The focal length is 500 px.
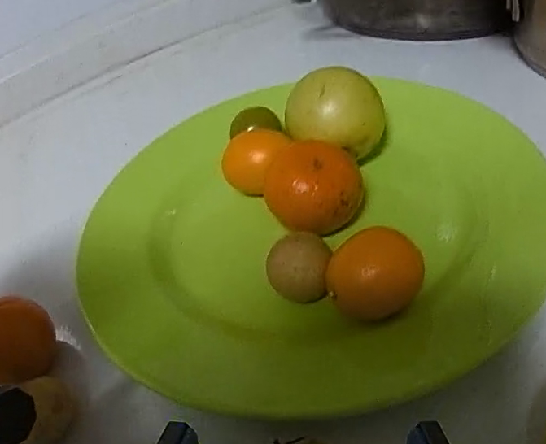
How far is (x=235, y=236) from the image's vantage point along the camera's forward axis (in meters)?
0.23

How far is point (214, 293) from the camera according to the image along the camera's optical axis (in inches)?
8.11

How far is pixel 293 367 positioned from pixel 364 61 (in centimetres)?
27.3

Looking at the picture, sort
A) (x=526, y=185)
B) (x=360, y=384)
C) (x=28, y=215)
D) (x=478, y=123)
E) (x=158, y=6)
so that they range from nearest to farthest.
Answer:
(x=360, y=384) → (x=526, y=185) → (x=478, y=123) → (x=28, y=215) → (x=158, y=6)

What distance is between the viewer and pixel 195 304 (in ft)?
0.66

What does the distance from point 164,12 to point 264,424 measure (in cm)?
42.4

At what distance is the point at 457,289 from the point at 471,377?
33 millimetres

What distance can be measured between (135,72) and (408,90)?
0.27m

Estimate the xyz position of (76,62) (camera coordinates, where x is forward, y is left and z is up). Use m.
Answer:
(0.448, 0.190, 0.160)

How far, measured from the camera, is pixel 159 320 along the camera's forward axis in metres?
0.19

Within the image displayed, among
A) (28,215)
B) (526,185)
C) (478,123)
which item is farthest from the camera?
(28,215)

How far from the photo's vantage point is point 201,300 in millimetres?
204

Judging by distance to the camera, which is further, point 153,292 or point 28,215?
point 28,215

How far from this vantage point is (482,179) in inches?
8.58

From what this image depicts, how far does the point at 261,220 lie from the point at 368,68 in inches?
7.07

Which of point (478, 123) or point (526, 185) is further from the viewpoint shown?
point (478, 123)

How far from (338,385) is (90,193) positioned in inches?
8.48

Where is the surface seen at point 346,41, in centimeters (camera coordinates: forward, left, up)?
(40.1, -5.9, 15.3)

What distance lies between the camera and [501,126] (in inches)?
9.14

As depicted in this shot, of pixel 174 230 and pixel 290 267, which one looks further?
pixel 174 230

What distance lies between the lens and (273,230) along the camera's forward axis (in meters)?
0.23

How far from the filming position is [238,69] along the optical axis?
0.40 metres

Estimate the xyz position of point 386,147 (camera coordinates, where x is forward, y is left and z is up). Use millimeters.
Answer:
(260, -60, 40)
